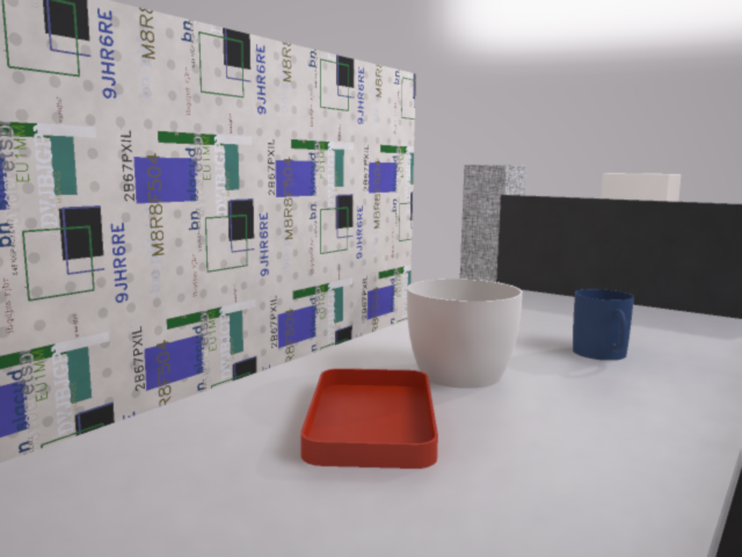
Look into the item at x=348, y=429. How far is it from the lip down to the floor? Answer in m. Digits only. 0.02
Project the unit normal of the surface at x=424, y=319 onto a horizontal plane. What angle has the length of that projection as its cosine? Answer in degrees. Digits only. 3
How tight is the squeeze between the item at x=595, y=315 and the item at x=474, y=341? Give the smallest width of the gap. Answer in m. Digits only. 0.14
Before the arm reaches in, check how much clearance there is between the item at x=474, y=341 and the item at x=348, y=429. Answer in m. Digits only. 0.02
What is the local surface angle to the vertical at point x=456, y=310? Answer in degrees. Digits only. 1
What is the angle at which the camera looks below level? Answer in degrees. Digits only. 10
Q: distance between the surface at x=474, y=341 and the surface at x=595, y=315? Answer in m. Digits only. 0.26
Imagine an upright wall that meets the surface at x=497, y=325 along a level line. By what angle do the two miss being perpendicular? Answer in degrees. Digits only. 86
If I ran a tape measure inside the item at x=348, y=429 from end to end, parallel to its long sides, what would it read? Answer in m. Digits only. 0.22
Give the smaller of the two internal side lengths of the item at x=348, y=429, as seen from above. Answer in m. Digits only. 0.13
